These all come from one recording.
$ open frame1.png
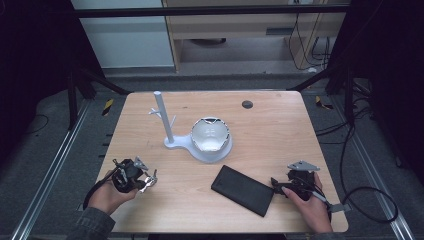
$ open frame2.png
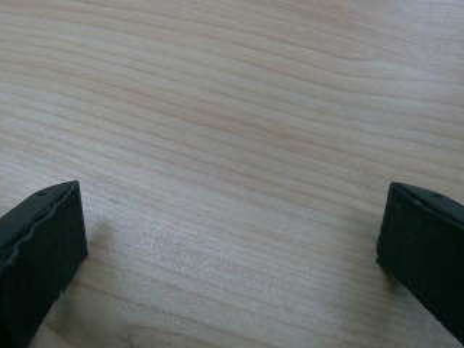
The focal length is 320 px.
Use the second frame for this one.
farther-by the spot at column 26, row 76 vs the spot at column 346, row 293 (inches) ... 1
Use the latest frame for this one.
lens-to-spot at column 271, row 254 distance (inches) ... 4
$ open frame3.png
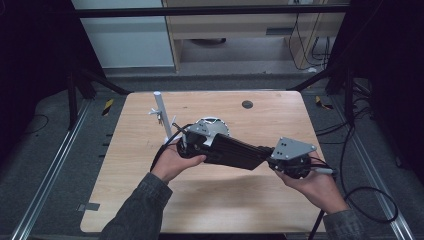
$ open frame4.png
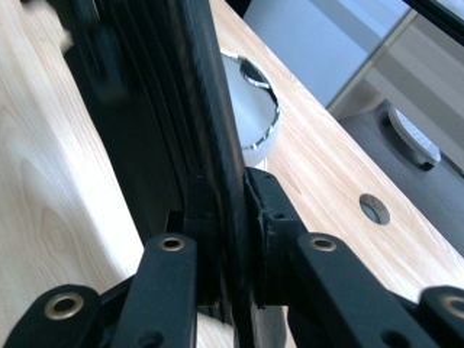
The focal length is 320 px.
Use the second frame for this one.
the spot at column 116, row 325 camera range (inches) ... 3
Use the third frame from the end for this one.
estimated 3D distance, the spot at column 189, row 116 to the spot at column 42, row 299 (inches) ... 3
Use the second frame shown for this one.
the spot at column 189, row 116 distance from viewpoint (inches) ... 5
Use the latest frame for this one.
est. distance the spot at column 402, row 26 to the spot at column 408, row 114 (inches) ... 13
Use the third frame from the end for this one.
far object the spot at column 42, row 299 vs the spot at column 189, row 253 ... spot at column 189, row 253
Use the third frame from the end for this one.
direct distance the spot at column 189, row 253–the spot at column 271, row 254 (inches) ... 1
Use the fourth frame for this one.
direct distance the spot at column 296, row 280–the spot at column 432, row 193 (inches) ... 72
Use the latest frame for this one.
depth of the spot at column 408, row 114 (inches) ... 51
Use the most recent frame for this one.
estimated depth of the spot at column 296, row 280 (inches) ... 3
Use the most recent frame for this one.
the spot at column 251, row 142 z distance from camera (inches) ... 11
